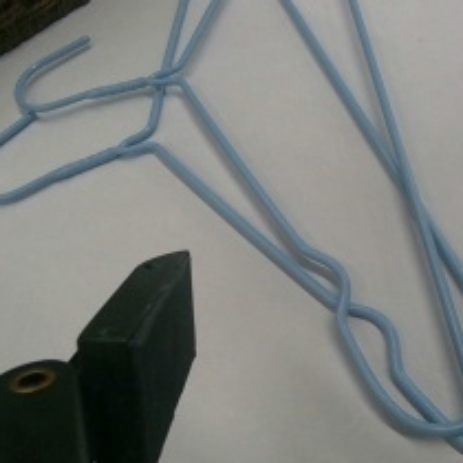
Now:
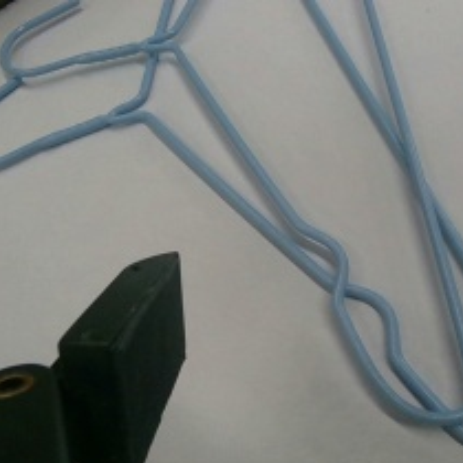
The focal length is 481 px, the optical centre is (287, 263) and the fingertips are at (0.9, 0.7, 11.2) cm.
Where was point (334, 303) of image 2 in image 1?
[337, 321]
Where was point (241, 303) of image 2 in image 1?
[248, 323]
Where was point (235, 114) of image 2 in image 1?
[239, 142]
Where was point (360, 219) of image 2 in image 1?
[360, 240]
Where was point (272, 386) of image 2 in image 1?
[279, 403]
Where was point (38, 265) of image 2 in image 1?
[54, 290]
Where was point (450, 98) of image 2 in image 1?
[443, 121]
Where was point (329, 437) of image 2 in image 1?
[335, 450]
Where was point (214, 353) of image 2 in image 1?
[224, 371]
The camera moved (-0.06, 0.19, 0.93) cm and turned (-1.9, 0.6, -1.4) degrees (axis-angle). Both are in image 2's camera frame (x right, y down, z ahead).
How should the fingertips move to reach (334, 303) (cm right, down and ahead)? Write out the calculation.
In image 1: (337, 321)
Lens distortion: small
With the camera's turn undone = (337, 321) rotated by (1.9, -0.6, 1.4) degrees = (331, 306)
Shift in x = 331 - 334 = -3 px, too small to triangulate
Depth by eye: about 17.6 cm
Right of the camera = (x - centre x) * depth / focal length = (334 - 287) * 17.6 / 481 = 1.7 cm
Down from the camera = (y - centre y) * depth / focal length = (303 - 263) * 17.6 / 481 = 1.5 cm
From the fingertips = (right, down, depth) - fingertips = (1.7, 1.5, 17.6) - (0.9, 0.7, 11.2) = (0.8, 0.8, 6.4) cm
Between the fingers? no
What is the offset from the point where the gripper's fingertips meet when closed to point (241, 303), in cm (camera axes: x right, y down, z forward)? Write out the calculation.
In image 1: (248, 323)
Lens distortion: small
With the camera's turn undone = (248, 323) rotated by (1.9, -0.6, 1.4) degrees = (242, 306)
Shift in y = 306 - 303 = 3 px, too small to triangulate
Depth by eye: about 18.4 cm
Right of the camera = (x - centre x) * depth / focal length = (241 - 287) * 18.4 / 481 = -1.8 cm
Down from the camera = (y - centre y) * depth / focal length = (303 - 263) * 18.4 / 481 = 1.5 cm
From the fingertips = (right, down, depth) - fingertips = (-1.8, 1.5, 18.4) - (0.9, 0.7, 11.2) = (-2.7, 0.8, 7.2) cm
Between the fingers? no
